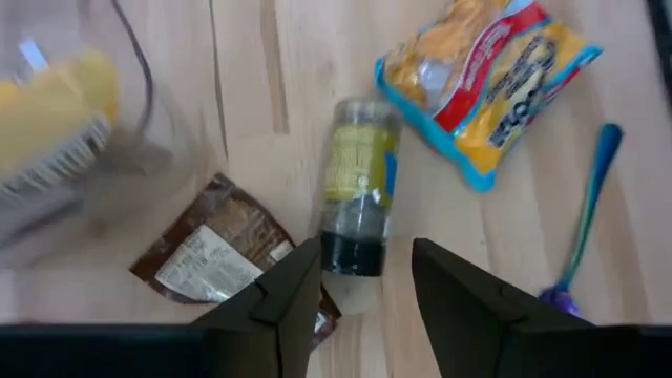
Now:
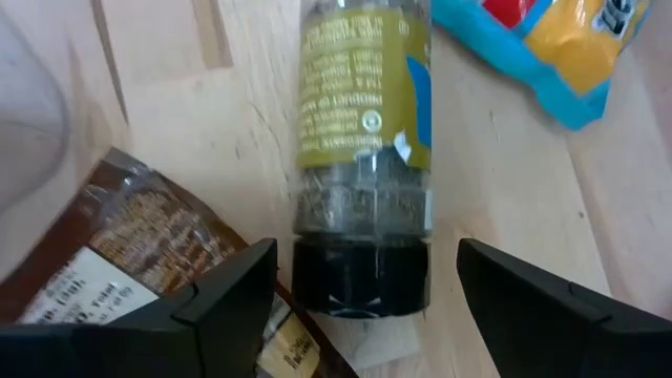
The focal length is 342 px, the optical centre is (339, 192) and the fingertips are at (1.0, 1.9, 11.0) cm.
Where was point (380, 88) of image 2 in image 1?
[369, 166]
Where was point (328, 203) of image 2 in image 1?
[337, 218]
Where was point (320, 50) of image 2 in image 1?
[342, 141]
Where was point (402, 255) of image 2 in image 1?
[370, 247]
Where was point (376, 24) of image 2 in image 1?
[371, 134]
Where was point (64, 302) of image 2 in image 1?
[196, 252]
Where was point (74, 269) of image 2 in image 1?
[199, 235]
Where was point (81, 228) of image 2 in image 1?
[201, 214]
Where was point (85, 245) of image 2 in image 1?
[204, 223]
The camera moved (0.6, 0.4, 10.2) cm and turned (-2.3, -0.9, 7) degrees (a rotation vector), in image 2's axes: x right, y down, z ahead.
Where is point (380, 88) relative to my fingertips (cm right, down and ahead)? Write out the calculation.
Match in image 1: (369, 166)
Lens distortion: small
Corrected for the turn = (369, 166) rotated by (2.3, 0.9, -7) degrees = (370, 148)
Disparity in y = 148 - 88 = 60 px
Pixels from centre = 148 - 192 = -44 px
Depth = (focal length × move down - pixels from centre × move ahead) / disparity = (342 × 0.4 - (-44) × 10.2) / 60 = (136.8 - (-448.8)) / 60 = 585.6 / 60 = 9.8 cm
Right of the camera = (x - centre x) × depth / focal length = (380 - 339) × 9.8 / 342 = 1.2 cm
Down from the camera = (y - centre y) × depth / focal length = (88 - 192) × 9.8 / 342 = -3.0 cm
From the fingertips = (right, down, depth) - fingertips = (1.2, -3.0, 9.8) - (1.0, 1.9, 11.0) = (0.2, -4.9, -1.2) cm
Between the fingers? no
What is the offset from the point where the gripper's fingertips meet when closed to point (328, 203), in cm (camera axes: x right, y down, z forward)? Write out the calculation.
Match in image 1: (337, 218)
Lens distortion: small, but the point shifts too little to triangulate reliably
Depth by eye ≈ 9.5 cm
Right of the camera = (x - centre x) × depth / focal length = (328 - 339) × 9.5 / 342 = -0.3 cm
Down from the camera = (y - centre y) × depth / focal length = (203 - 192) × 9.5 / 342 = 0.3 cm
From the fingertips = (right, down, depth) - fingertips = (-0.3, 0.3, 9.5) - (1.0, 1.9, 11.0) = (-1.3, -1.6, -1.5) cm
Between the fingers? no
